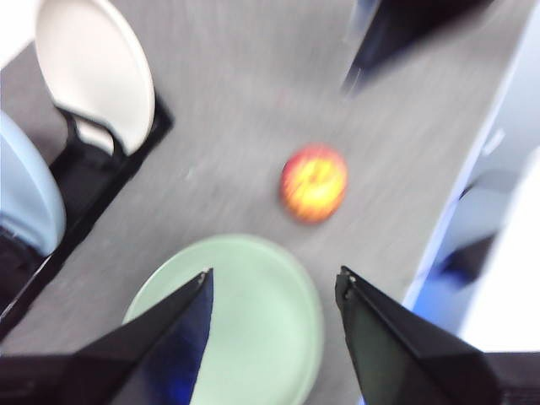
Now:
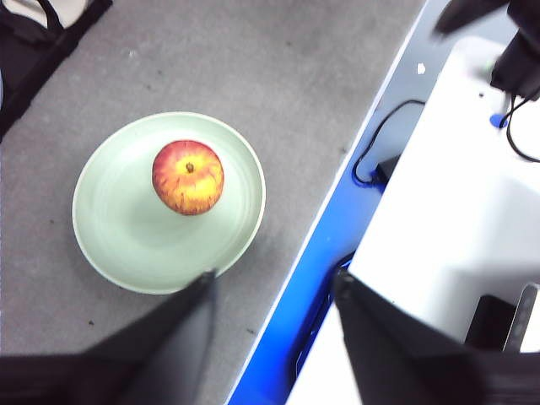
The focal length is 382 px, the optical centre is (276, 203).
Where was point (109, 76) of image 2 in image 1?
[167, 197]
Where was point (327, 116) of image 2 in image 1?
[389, 236]
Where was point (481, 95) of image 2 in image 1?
out of view
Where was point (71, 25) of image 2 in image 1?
[133, 153]
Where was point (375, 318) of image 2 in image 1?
on the gripper
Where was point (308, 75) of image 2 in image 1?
[365, 190]
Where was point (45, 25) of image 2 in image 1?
[110, 154]
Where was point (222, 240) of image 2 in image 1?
[275, 385]
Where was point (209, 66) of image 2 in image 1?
[263, 184]
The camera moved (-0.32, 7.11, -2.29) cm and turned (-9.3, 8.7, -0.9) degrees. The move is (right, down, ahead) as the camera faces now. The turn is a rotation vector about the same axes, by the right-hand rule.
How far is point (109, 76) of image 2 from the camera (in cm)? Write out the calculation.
Same point in image 1: (167, 197)
Lens distortion: small
Corrected for the turn = (167, 197) rotated by (9.3, -8.7, 0.9) degrees = (99, 130)
Shift in y = 130 - 76 = 54 px
Pixels from centre = 130 - 203 = -73 px
Depth = (focal length * move down - pixels from centre * move ahead) / shift = (382 * 7.11 - (-73) * (-2.29)) / 54 = (2716.02 - 167.17) / 54 = 2548.85 / 54 = 47.2 cm
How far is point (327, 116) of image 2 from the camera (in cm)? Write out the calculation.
Same point in image 1: (389, 236)
Lens distortion: small
Corrected for the turn = (389, 236) rotated by (9.3, -8.7, 0.9) degrees = (328, 175)
Shift in y = 175 - 116 = 59 px
Pixels from centre = 175 - 203 = -28 px
Depth = (focal length * move down - pixels from centre * move ahead) / shift = (382 * 7.11 - (-28) * (-2.29)) / 59 = (2716.02 - 64.12) / 59 = 2651.9 / 59 = 44.9 cm
